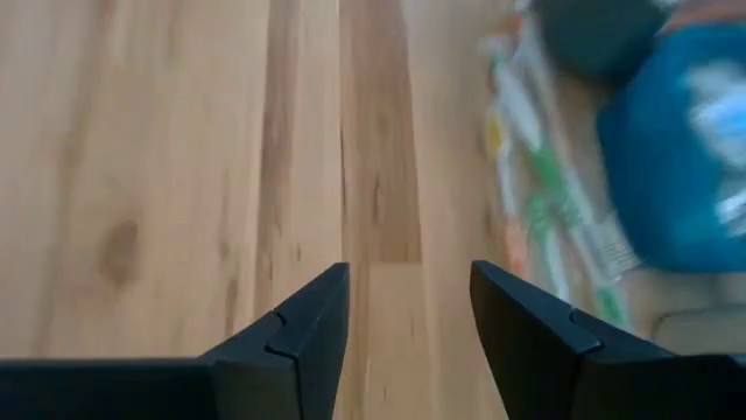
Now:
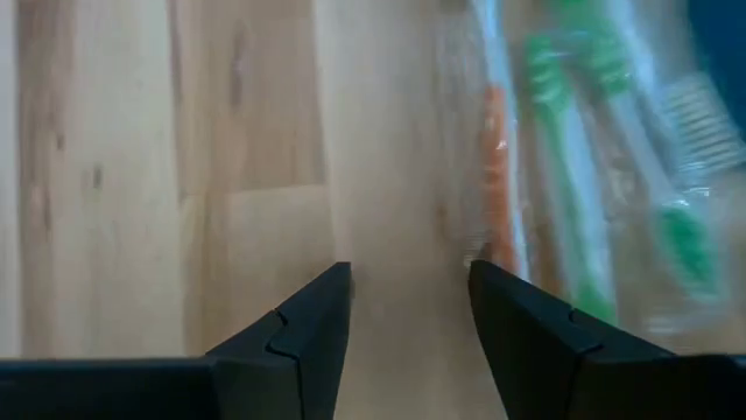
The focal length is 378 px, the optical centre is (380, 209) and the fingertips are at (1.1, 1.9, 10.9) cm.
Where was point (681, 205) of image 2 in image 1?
[607, 285]
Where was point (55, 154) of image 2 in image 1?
[276, 239]
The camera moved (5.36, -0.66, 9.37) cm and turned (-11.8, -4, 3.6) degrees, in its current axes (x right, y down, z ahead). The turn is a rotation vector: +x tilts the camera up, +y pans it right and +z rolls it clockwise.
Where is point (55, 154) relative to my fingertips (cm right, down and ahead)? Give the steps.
Match in image 1: (276, 239)
Lens distortion: small
Corrected for the turn = (276, 239) rotated by (11.8, 4, -3.6) degrees = (303, 167)
Disparity in x = 303 − 55 = 248 px
Pixels from centre = 303 − 380 = -77 px
Depth = (focal length × move right − pixels from centre × move ahead) ÷ disparity = (378 × 5.36 − (-77) × 9.37) ÷ 248 = (2026.08 − (-721.49)) ÷ 248 = 2747.57 ÷ 248 = 11.1 cm
Right of the camera ≈ -9.7 cm
Down from the camera ≈ -1.6 cm
Offset = (right, down, depth) − fingertips = (-9.7, -1.6, 11.1) − (1.1, 1.9, 10.9) = (-10.8, -3.5, 0.2) cm
If I closed now, would that point be between the fingertips? no
